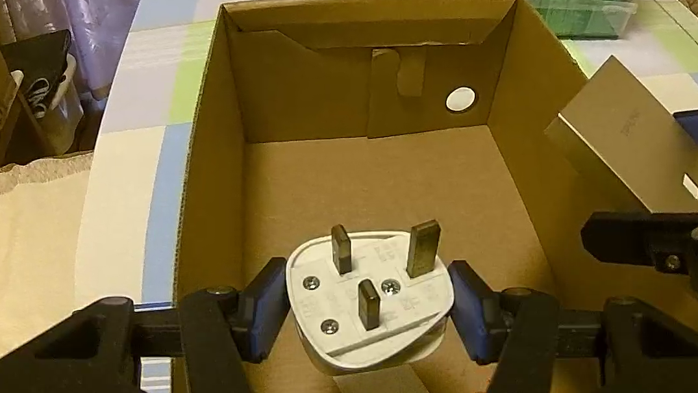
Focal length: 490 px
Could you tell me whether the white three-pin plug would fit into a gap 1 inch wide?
nope
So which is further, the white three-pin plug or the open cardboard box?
open cardboard box
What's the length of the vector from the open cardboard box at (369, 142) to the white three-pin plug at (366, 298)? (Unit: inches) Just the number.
10.7
